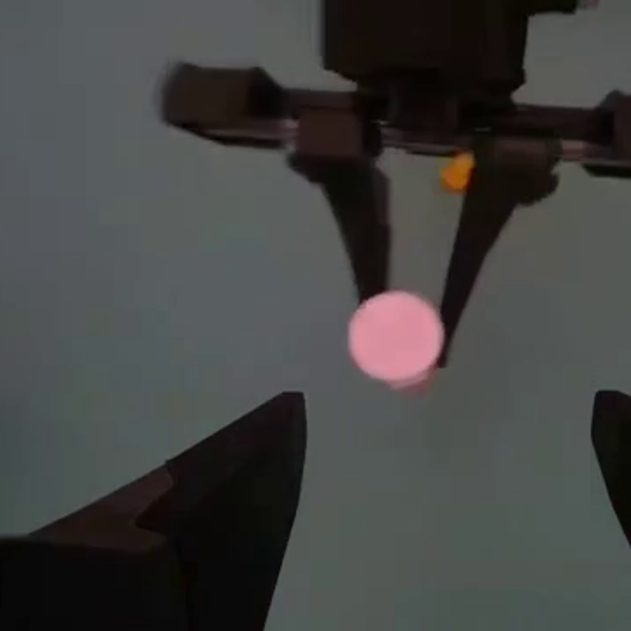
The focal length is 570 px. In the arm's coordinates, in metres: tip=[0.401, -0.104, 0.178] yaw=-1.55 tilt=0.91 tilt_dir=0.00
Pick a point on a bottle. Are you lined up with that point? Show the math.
Bottle: at (395, 339)
Going straight down, the gripper lands at: (417, 565)
Offset right in the picture ≈ -0.010 m
Offset up in the picture ≈ 0.030 m
Picture right, in the arm's axes = (cos(yaw), sin(yaw)) = (cos(-1.55), sin(-1.55)) = (0.021, -1.000)
Picture up, in the arm's axes = (-sin(yaw), cos(yaw)) = (1.000, 0.021)
Move = offset right × picture right + offset up × picture up = -0.010 × (0.021, -1.000) + 0.030 × (1.000, 0.021) = (0.030, 0.011) m
New position = tip + move = (0.401, -0.104) + (0.030, 0.011) = (0.431, -0.093) m
Length of the move = √(0.030² + 0.011²) = 0.032 m
Lined up (within 0.02 m)? 0.032 ≥ 0.02, so no
